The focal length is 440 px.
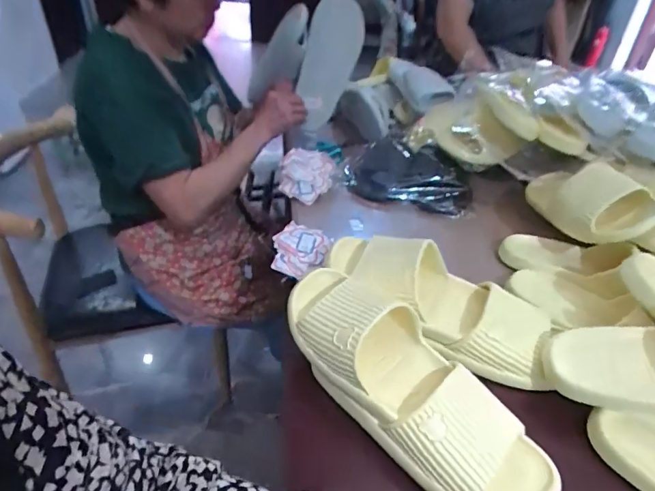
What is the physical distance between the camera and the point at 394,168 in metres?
0.85

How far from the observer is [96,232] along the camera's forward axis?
1.26 metres

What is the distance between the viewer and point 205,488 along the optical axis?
0.31m

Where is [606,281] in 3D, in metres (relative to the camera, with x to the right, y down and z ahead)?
(0.376, 0.048, 0.589)

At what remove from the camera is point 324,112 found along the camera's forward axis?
3.550ft

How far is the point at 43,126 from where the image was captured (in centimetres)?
203.4

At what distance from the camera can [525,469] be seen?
405 mm

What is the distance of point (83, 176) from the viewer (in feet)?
7.51

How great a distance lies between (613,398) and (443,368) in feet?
0.53

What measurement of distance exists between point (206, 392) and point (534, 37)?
5.409ft

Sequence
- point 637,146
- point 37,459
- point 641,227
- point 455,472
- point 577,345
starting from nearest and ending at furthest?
point 37,459 < point 455,472 < point 577,345 < point 641,227 < point 637,146

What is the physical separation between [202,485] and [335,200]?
598 millimetres

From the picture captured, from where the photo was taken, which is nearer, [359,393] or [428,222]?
[359,393]

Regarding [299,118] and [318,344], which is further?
[299,118]

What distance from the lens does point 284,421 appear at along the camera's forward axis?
1521 mm

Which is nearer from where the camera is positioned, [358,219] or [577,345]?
[577,345]

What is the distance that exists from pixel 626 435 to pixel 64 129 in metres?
2.42

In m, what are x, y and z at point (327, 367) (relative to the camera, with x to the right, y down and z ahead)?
(0.000, 0.124, 0.445)

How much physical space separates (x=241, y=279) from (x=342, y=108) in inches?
18.92

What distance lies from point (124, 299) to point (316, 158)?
0.61 metres

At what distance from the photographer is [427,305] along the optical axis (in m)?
0.56

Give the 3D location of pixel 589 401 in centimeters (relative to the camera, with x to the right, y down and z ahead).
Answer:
(26.0, 15.4, 43.4)

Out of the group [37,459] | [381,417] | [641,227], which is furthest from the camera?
[641,227]
